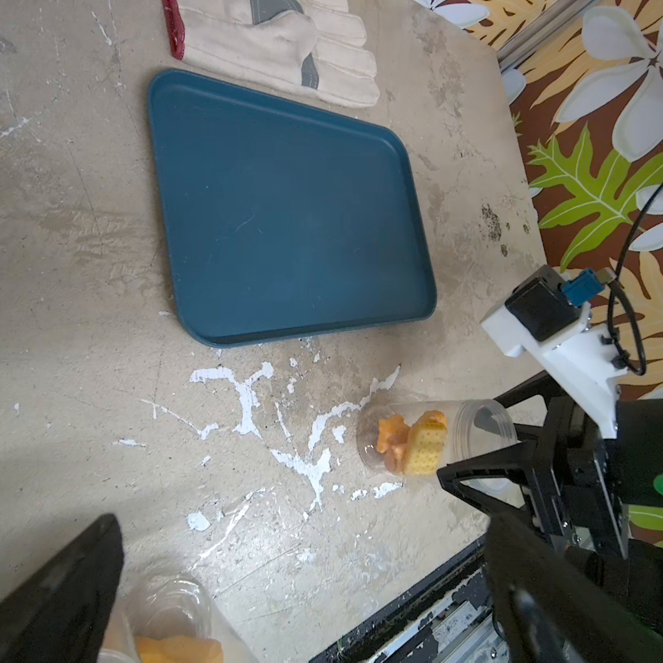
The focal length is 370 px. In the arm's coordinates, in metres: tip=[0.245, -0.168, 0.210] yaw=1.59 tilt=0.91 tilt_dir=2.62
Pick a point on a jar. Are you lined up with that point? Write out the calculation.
Jar: pixel (442, 431)
Spot straight below the gripper: (145, 476)
Error right in the image ≈ 0.207 m
Error up in the image ≈ 0.028 m
Image right, in the arm's axes = (cos(yaw), sin(yaw)) = (cos(1.59), sin(1.59)) = (-0.019, 1.000)
Image up, in the arm's axes = (-sin(yaw), cos(yaw)) = (-1.000, -0.019)
Move = error right · image right + error up · image up = 0.207 · (-0.019, 1.000) + 0.028 · (-1.000, -0.019) = (-0.032, 0.206) m
Goal = tip + move = (0.245, -0.168) + (-0.032, 0.206) = (0.213, 0.038) m
Distance to move = √((-0.032)² + 0.206²) = 0.208 m
Lined up (within 0.02 m)? 0.208 ≥ 0.02, so no
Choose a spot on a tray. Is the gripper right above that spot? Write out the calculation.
Tray: pixel (298, 254)
Spot straight below the gripper: (145, 476)
Error right in the image ≈ 0.114 m
Error up in the image ≈ 0.181 m
Image right, in the arm's axes = (cos(yaw), sin(yaw)) = (cos(1.59), sin(1.59)) = (-0.019, 1.000)
Image up, in the arm's axes = (-sin(yaw), cos(yaw)) = (-1.000, -0.019)
Move = error right · image right + error up · image up = 0.114 · (-0.019, 1.000) + 0.181 · (-1.000, -0.019) = (-0.183, 0.111) m
Goal = tip + move = (0.245, -0.168) + (-0.183, 0.111) = (0.062, -0.057) m
Distance to move = √((-0.183)² + 0.111²) = 0.214 m
Lined up (within 0.02 m)? 0.214 ≥ 0.02, so no
